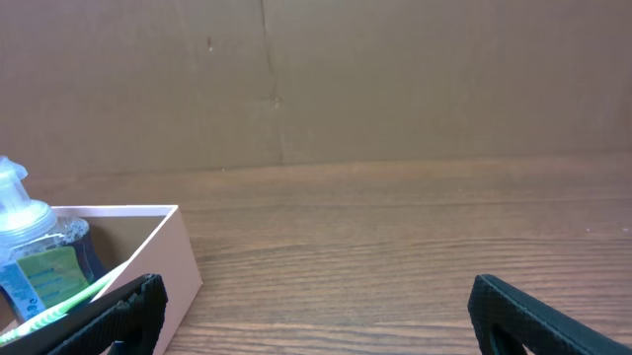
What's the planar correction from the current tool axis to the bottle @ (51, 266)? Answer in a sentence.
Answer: To line the gripper up with the bottle @ (51, 266) in its own frame, it should move 9 in to the left and 5 in down.
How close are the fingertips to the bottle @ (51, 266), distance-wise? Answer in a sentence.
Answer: The Euclidean distance from the gripper fingertips to the bottle @ (51, 266) is 12 in.
